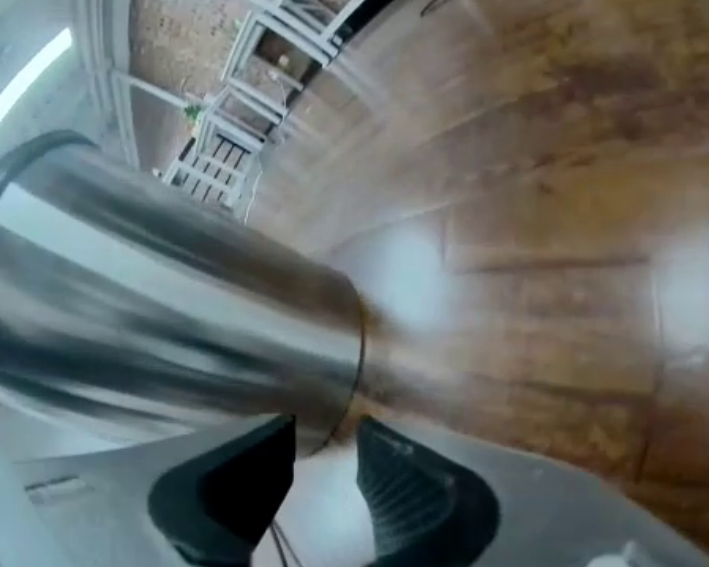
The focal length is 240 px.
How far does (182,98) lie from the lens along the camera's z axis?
7.979ft

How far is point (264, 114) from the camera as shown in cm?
240.1

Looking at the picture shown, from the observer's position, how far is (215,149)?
2956mm

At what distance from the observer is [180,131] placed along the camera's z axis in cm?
307.0

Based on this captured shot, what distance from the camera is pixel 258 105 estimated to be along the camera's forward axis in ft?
7.55

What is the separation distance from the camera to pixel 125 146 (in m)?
3.19

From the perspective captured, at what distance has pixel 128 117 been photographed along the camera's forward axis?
2628 mm

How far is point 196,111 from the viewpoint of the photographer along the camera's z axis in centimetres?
201.2

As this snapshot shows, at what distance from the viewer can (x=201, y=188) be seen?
9.156 feet
